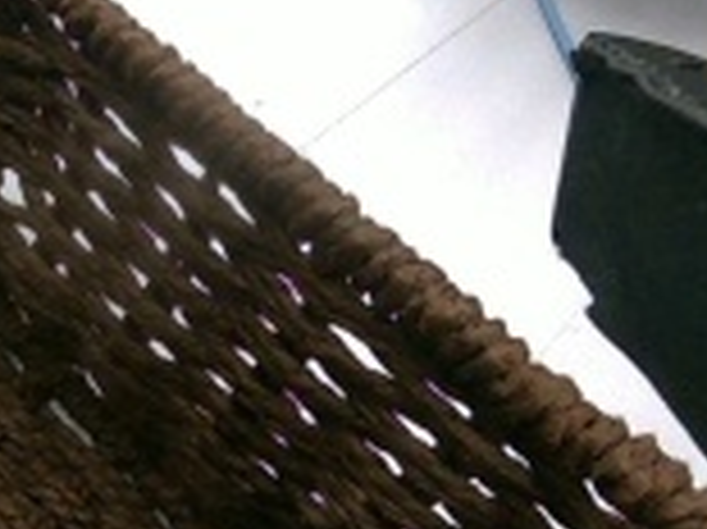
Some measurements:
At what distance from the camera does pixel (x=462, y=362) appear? around 0.139 m
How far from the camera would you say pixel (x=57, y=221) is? around 0.193 m
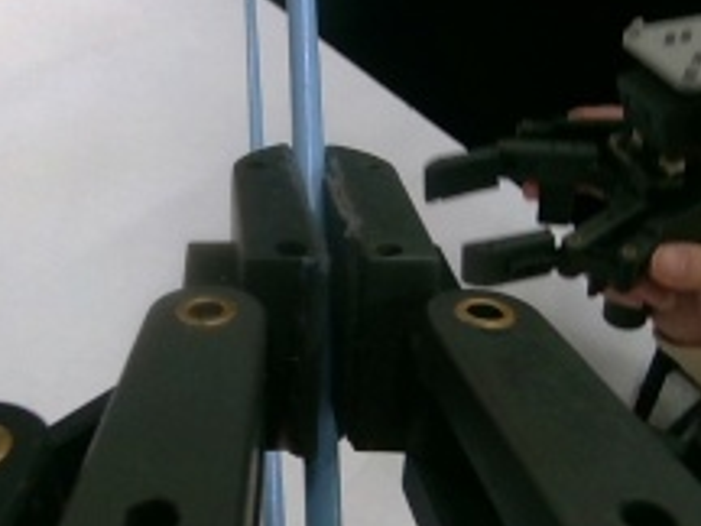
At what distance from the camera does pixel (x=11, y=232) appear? around 0.333 m
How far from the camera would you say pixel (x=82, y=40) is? around 0.460 m
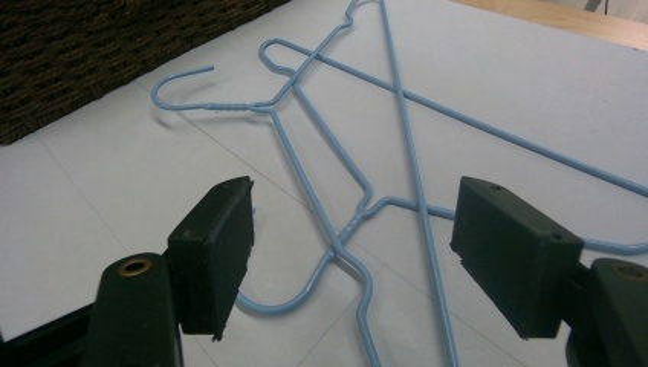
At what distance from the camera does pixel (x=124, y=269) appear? around 0.065 m
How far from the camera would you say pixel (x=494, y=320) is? around 0.158 m
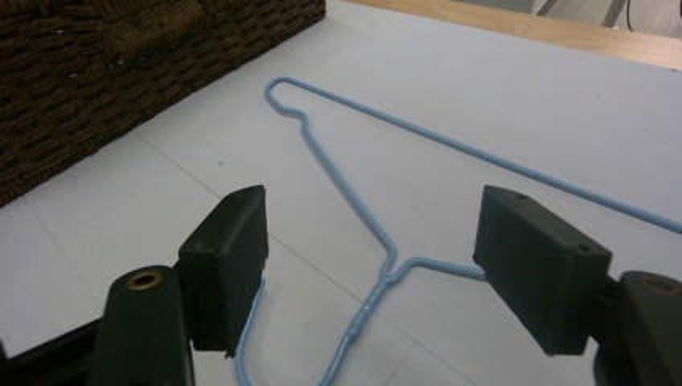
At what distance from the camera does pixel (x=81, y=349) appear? around 0.062 m
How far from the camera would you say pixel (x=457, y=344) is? around 0.162 m
